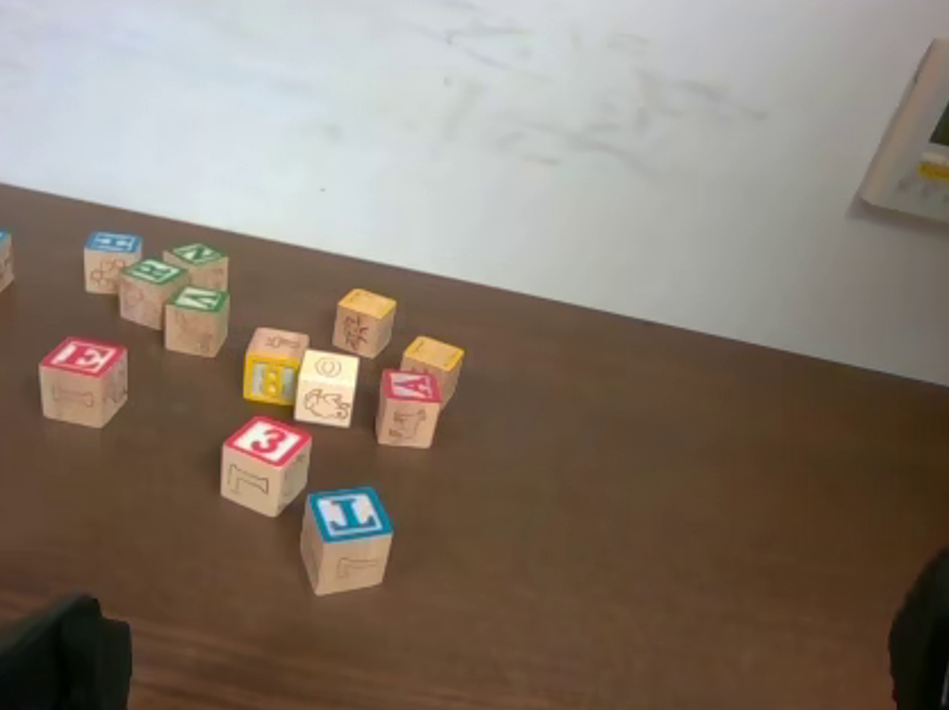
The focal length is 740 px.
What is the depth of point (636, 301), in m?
0.635
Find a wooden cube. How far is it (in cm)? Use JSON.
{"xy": [83, 369], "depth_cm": 35.2}
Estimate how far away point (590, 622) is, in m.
0.330
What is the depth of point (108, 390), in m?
0.362
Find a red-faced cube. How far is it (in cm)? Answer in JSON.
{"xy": [269, 449], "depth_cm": 33.2}
